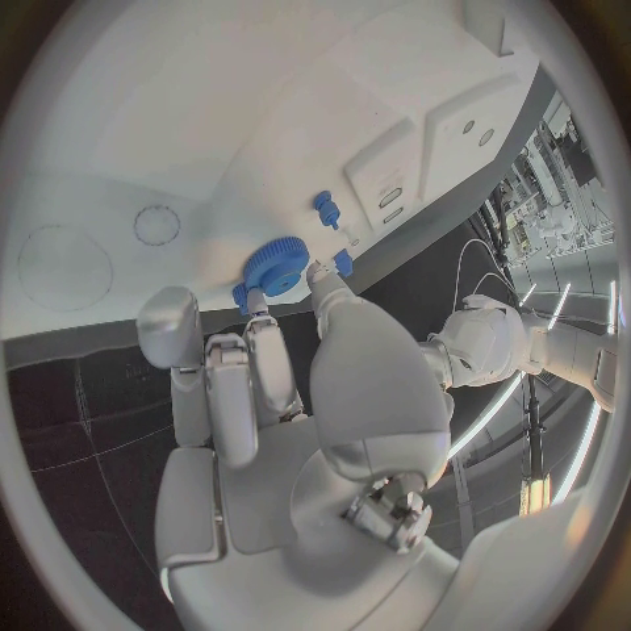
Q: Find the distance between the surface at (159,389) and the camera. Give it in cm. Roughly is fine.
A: approximately 45 cm
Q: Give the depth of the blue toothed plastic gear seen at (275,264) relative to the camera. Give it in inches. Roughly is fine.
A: approximately 5 in
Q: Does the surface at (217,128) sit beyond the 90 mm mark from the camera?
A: no
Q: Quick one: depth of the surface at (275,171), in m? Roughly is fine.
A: approximately 0.08 m
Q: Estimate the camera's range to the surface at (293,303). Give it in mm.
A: approximately 321 mm
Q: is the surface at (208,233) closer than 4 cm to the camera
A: no
